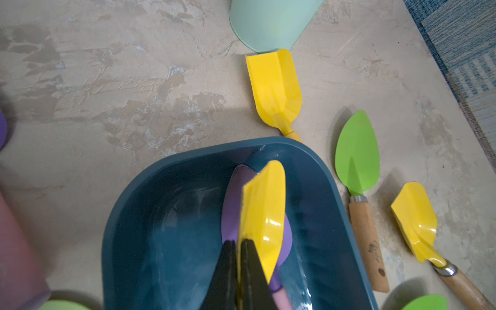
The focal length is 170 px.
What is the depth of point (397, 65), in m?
0.32
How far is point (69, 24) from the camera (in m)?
0.18
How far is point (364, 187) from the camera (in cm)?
22.5
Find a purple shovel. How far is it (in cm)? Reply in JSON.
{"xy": [243, 173], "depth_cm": 17.1}
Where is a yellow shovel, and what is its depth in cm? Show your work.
Location: (271, 67)
Edges: (255, 103), (301, 93)
Size in pixels = √((301 − 255)² + (103 − 93)²) = 47 px
Physical size ≈ 6.1 cm
Distance from the camera = focal length × physical size / size in pixels = 170 × 6.1 / 47 = 22.1 cm
